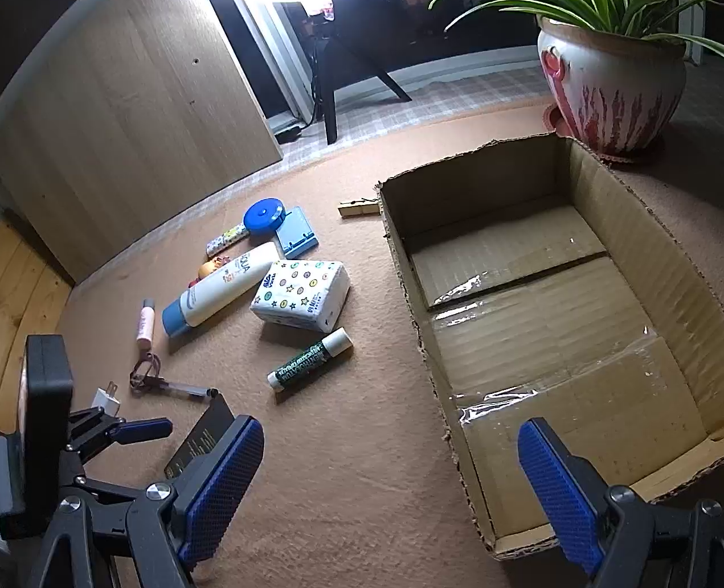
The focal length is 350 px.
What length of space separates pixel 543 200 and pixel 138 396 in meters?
0.461

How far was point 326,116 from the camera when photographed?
1.509 feet

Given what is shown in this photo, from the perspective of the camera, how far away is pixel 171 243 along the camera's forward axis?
48.2cm

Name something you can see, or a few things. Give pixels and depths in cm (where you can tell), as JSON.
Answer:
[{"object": "card", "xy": [200, 438]}, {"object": "open cardboard box", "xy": [433, 350]}, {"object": "potted plant", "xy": [613, 82], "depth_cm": 20.5}]

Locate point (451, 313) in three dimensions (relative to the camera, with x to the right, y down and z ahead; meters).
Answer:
(0.064, 0.014, 0.248)

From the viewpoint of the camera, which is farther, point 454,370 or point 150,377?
point 150,377

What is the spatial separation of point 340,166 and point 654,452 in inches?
16.98

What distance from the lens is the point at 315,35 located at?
0.393 m

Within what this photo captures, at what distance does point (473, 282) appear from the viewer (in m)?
0.255

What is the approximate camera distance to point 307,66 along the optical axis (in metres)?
0.499

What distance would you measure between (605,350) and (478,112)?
355 millimetres

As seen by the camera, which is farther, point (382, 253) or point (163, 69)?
point (163, 69)

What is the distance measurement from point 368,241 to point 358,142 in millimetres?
208

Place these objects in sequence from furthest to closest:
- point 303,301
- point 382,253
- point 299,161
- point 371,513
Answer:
point 299,161, point 382,253, point 303,301, point 371,513

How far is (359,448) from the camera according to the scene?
0.718 ft

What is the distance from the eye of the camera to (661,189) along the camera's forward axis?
246 millimetres

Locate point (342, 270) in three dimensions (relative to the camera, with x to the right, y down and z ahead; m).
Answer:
(-0.016, -0.019, 0.286)

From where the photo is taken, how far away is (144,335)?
35.3cm
